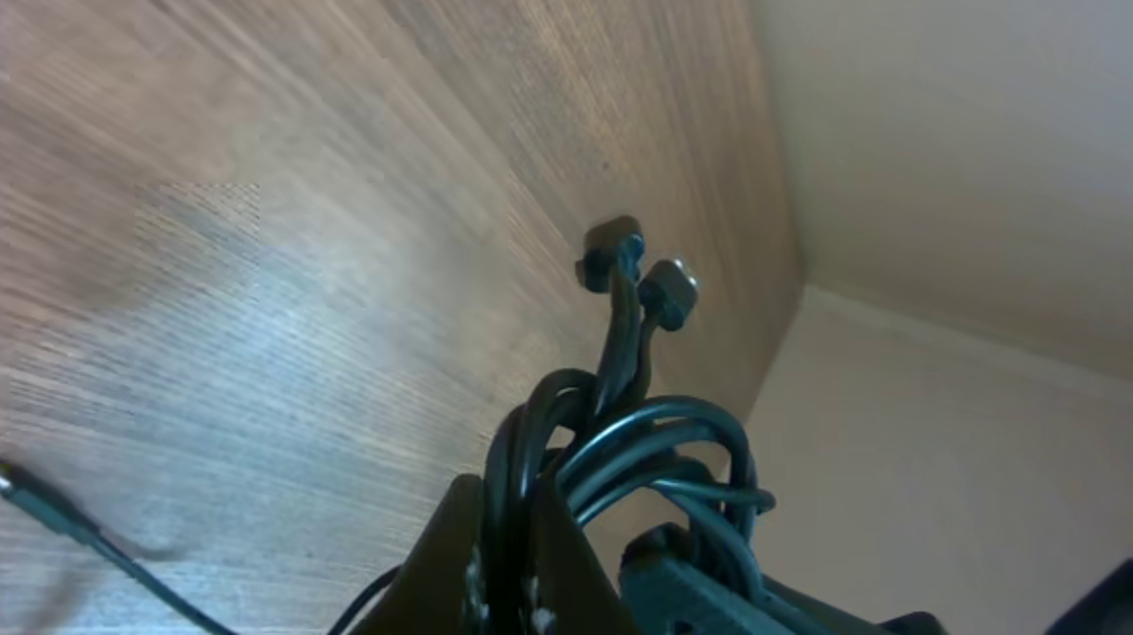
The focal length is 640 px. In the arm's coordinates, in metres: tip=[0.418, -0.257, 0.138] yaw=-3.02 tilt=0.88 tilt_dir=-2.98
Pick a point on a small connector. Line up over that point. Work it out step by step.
Small connector: at (667, 287)
Spot straight below the gripper: (113, 263)
Error right in the image ≈ 0.078 m
Error up in the image ≈ 0.006 m (measured parallel to the ground, though from here the point appears below the landing spot)
Image right, in the arm's axes = (cos(yaw), sin(yaw)) = (cos(-3.02), sin(-3.02)) = (-0.993, -0.121)
Image up, in the arm's axes = (-sin(yaw), cos(yaw)) = (0.121, -0.993)
Move = error right × image right + error up × image up = 0.078 × (-0.993, -0.121) + 0.006 × (0.121, -0.993) = (-0.077, -0.015) m
Target = tip + move = (0.418, -0.257) + (-0.077, -0.015) = (0.341, -0.272) m
Length of the move = √((-0.077)² + (-0.015)²) = 0.078 m
Lined up already (within 0.02 m)? 0.078 ≥ 0.02, so no
